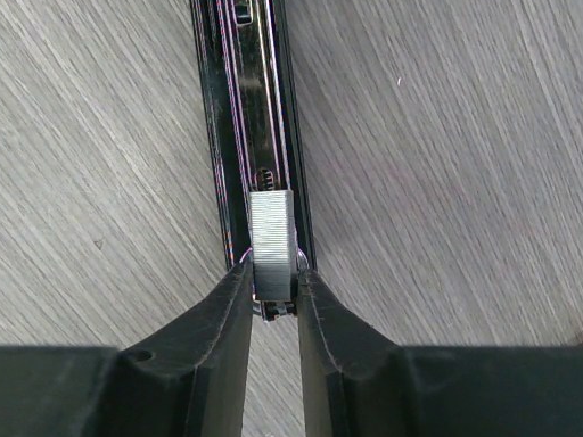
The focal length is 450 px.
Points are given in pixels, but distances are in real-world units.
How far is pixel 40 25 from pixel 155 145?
55 millimetres

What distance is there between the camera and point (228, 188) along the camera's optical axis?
0.163m

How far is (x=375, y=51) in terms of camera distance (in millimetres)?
170

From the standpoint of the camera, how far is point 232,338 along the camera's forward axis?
0.312 ft

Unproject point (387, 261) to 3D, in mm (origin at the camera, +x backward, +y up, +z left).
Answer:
(-194, -18, -41)

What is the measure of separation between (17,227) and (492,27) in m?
0.199

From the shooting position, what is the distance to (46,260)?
17.1 cm

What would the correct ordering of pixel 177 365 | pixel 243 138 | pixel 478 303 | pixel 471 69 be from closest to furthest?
1. pixel 177 365
2. pixel 243 138
3. pixel 471 69
4. pixel 478 303

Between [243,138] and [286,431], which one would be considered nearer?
[243,138]

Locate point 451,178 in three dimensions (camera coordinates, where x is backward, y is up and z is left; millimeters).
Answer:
(-188, 17, -67)

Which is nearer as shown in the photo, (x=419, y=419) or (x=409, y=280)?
(x=419, y=419)

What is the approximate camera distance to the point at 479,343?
0.212 meters

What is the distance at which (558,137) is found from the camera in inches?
7.51

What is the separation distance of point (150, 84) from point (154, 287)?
0.079 metres

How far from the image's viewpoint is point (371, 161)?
18.1 centimetres

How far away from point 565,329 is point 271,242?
16.6cm

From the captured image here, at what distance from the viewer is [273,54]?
0.139 m

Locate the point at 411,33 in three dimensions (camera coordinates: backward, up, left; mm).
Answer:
(-170, 70, -46)

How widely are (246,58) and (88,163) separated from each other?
74 mm

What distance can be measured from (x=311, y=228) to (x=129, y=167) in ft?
0.240

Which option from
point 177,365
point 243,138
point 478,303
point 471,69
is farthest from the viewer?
point 478,303

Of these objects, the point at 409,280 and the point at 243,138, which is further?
the point at 409,280

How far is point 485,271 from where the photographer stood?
0.202 meters
